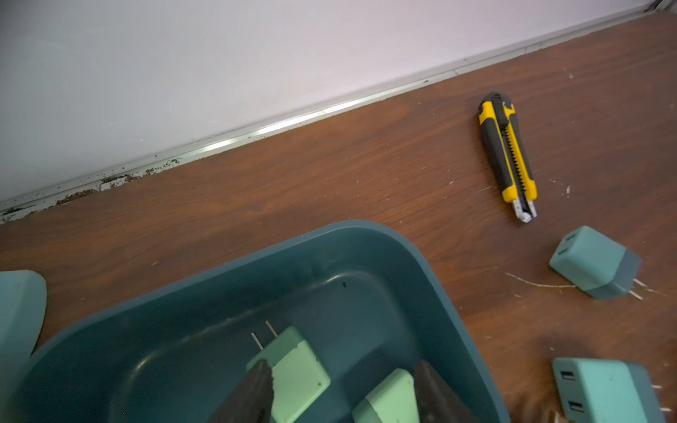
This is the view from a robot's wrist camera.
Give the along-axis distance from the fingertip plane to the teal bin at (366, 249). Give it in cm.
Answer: 9.2 centimeters
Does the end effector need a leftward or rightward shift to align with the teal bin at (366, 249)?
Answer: right
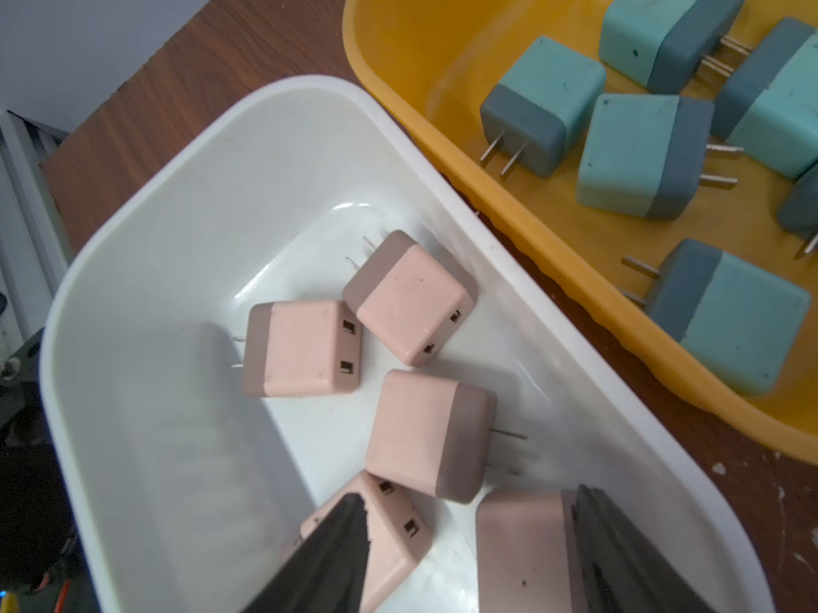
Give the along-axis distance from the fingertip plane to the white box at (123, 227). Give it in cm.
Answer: 7.9 centimeters
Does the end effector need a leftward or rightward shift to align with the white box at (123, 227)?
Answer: left
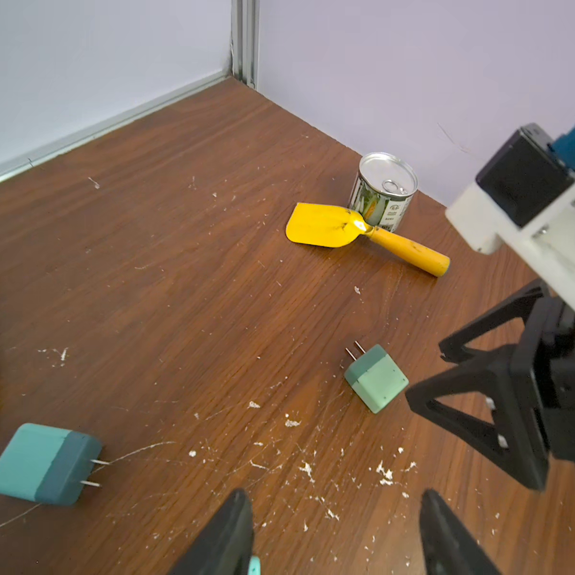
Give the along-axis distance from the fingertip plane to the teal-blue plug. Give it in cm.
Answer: 8.2 centimeters
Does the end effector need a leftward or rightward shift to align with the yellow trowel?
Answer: right
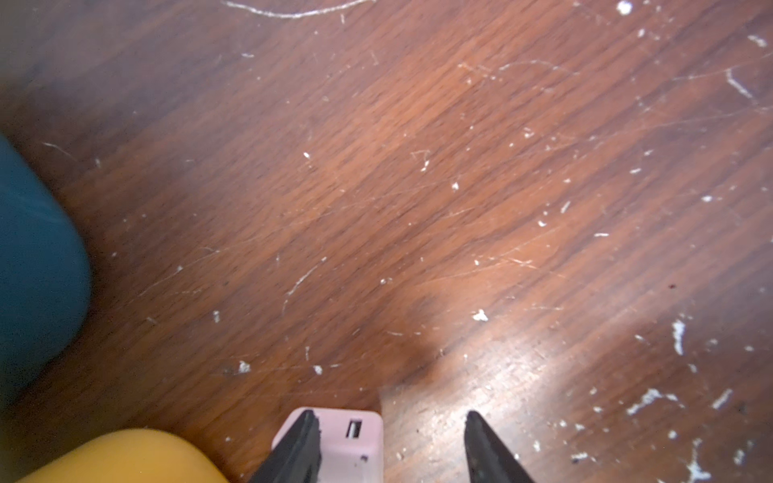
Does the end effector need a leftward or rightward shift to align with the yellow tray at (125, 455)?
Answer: left
